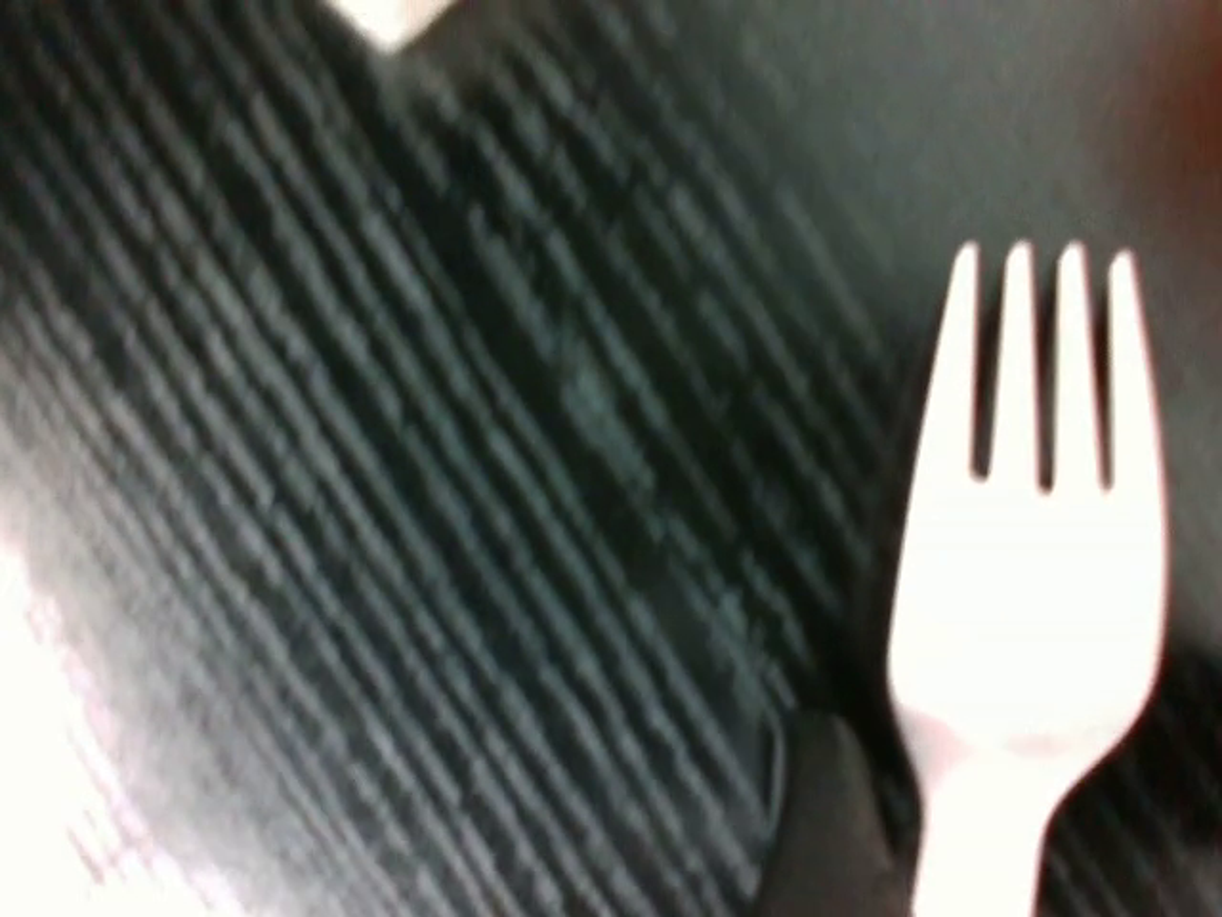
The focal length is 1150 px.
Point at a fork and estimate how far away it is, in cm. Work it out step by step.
Location: (1032, 631)
Opposite edges: (898, 568), (1167, 599)
Size in the image = sqrt((1167 - 898)**2 + (599 - 568)**2) = 271 px
Real size ~ 2.7 cm
Distance = focal length * real size / size in the image = 1150 * 2.7 / 271 = 11.5 cm
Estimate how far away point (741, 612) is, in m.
0.13
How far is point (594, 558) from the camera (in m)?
0.13
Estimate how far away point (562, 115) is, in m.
0.12
